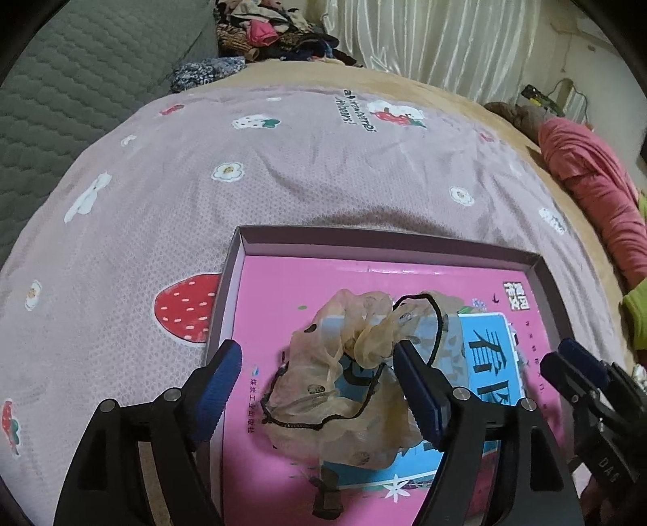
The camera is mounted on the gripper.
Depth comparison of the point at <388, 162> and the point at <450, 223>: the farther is the point at <388, 162>.
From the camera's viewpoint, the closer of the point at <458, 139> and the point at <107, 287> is the point at <107, 287>.
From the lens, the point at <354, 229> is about 18.0 cm away.
